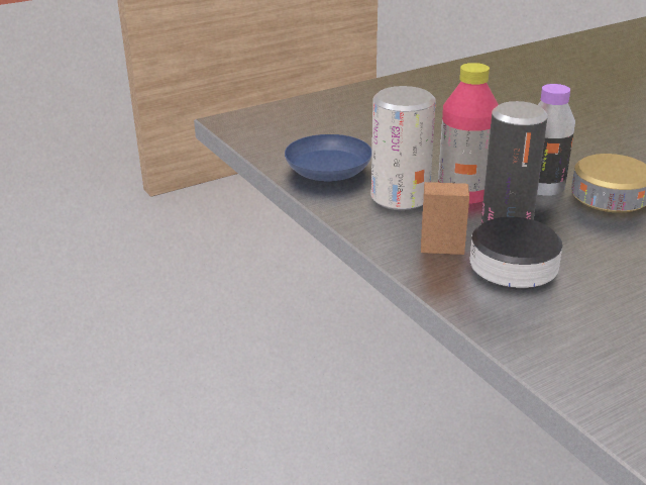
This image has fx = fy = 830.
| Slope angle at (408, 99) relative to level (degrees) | 0 |
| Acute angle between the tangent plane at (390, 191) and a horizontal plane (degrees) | 90 |
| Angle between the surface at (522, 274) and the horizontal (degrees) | 90 |
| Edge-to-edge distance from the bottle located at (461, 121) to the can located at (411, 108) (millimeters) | 13 |
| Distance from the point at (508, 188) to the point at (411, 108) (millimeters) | 128 |
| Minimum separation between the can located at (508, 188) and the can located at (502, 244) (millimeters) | 5 |
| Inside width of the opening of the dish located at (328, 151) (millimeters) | 104 |
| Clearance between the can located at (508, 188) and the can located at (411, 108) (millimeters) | 69 |
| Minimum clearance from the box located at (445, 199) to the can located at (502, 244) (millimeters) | 8 |
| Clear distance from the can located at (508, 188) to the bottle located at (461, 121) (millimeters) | 37 |
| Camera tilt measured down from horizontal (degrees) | 31 |
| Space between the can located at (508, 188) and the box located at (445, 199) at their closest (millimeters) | 28 |
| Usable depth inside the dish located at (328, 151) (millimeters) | 17 |
